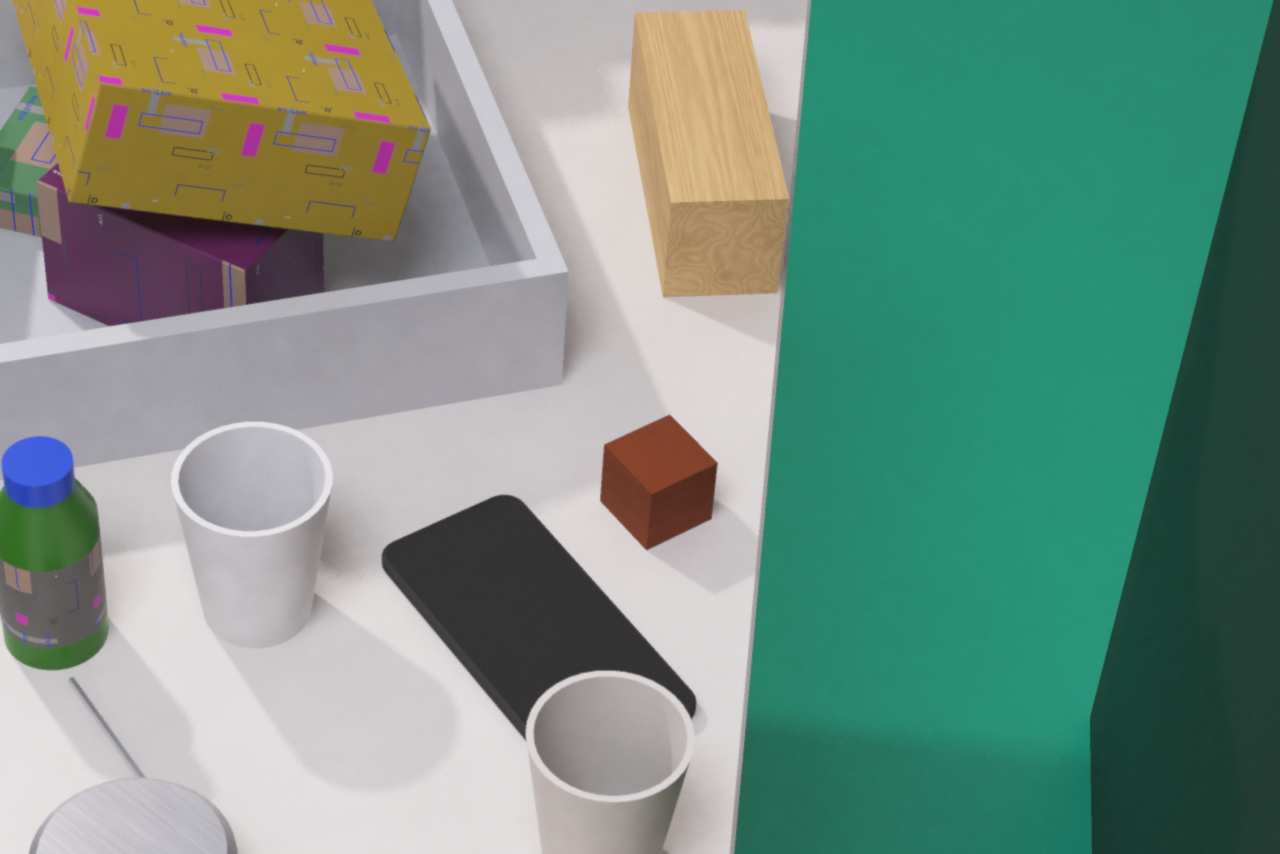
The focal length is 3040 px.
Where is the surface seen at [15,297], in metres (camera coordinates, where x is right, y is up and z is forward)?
(-0.312, 0.065, 1.515)

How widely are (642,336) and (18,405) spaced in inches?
12.46

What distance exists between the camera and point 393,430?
1469 mm

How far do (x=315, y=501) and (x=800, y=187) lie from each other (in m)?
1.396

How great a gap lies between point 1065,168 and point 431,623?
147.5cm

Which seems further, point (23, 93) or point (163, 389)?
point (23, 93)

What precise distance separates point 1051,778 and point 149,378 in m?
1.014

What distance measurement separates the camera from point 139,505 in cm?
142.4

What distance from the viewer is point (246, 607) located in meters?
1.340

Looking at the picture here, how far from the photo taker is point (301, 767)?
4.327ft

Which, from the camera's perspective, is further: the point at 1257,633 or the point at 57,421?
the point at 1257,633

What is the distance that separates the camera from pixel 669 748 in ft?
4.128

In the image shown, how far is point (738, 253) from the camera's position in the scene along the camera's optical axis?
1534 millimetres

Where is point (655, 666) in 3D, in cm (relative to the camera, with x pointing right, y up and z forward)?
(0.7, -10.7, 136.1)

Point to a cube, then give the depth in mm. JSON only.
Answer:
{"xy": [658, 482], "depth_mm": 1402}

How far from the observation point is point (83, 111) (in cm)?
137.6

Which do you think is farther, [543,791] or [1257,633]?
[1257,633]

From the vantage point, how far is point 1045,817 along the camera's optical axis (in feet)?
7.233
